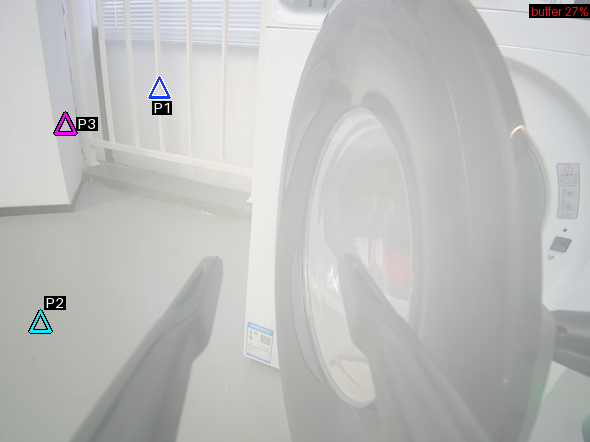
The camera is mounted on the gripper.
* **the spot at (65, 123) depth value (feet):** 5.0
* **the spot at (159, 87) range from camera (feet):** 5.0
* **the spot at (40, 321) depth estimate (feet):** 2.6
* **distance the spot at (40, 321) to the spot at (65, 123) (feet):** 3.9
